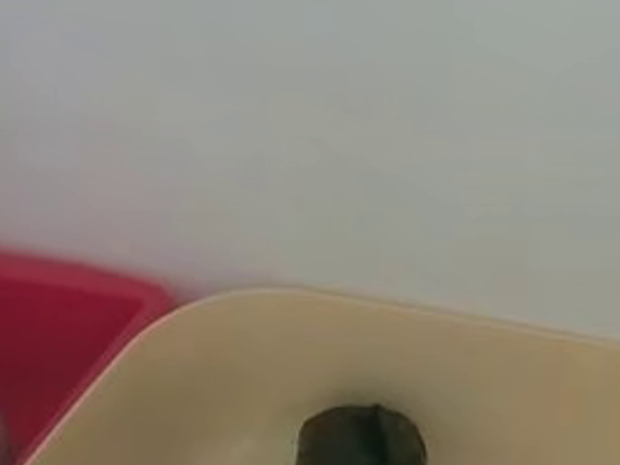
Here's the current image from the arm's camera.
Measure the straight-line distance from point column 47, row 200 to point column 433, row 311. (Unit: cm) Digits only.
17.4
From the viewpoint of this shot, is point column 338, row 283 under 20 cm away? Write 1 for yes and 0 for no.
0
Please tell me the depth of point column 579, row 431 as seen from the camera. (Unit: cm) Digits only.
32.0
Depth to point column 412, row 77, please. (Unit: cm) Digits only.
29.4
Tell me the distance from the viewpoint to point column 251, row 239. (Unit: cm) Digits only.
35.7
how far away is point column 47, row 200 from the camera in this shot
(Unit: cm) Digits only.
39.1
